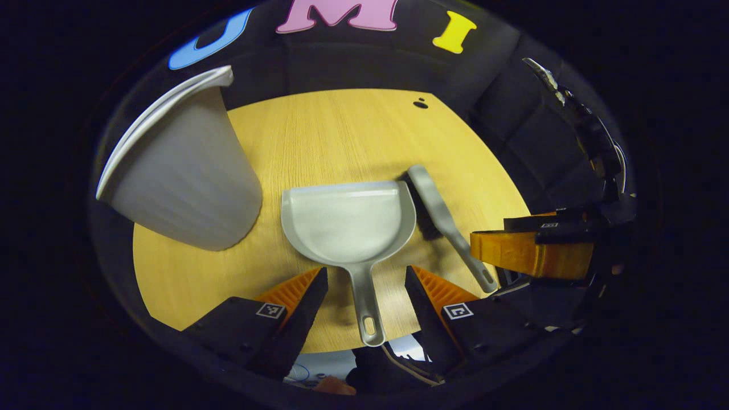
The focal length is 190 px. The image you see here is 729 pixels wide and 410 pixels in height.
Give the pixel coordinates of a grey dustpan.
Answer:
(347, 222)

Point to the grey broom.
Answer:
(438,210)

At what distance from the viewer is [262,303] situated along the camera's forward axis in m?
0.07

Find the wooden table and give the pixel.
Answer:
(342, 131)

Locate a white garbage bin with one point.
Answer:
(182, 176)
